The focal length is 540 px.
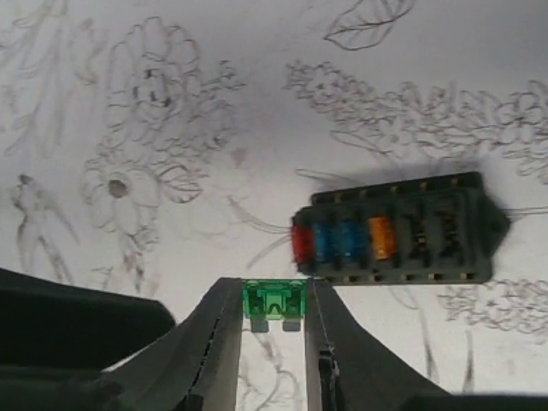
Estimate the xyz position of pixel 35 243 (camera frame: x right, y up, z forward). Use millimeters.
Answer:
(-226, -36, 509)

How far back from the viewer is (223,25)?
1.139 ft

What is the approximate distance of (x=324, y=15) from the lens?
0.301m

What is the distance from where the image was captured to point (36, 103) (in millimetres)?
491

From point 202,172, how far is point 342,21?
135 mm

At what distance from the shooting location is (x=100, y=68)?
0.429 metres

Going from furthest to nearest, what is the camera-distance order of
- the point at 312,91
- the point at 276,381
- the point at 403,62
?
the point at 276,381
the point at 312,91
the point at 403,62

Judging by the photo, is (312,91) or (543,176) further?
(312,91)

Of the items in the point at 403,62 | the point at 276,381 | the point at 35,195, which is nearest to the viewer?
the point at 403,62

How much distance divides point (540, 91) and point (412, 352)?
0.463 ft

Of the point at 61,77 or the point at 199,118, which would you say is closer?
the point at 199,118

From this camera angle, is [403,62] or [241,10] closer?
[403,62]

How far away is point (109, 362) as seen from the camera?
201mm

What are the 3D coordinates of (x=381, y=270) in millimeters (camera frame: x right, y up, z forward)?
(51, -31, 254)

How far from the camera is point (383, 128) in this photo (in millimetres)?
283

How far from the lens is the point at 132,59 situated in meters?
0.404

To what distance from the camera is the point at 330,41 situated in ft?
0.983

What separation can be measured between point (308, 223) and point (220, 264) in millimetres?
102

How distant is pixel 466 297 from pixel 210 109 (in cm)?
19.9

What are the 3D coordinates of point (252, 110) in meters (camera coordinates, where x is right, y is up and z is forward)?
(-0.014, 0.058, 0.337)

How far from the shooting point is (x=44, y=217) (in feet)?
1.620

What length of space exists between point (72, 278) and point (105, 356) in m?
0.296
